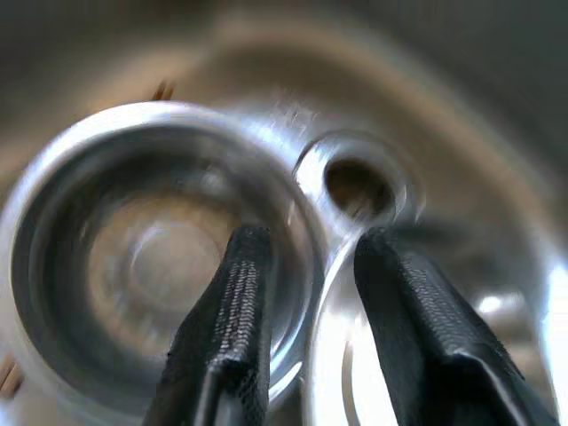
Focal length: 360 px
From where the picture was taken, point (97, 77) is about 24.0 cm away.
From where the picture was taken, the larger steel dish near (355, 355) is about 20.8 cm away.
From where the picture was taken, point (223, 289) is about 6.6 cm away.
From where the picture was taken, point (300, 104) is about 30.0 cm away.
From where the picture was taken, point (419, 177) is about 29.7 cm away.
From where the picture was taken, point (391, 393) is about 7.2 cm away.
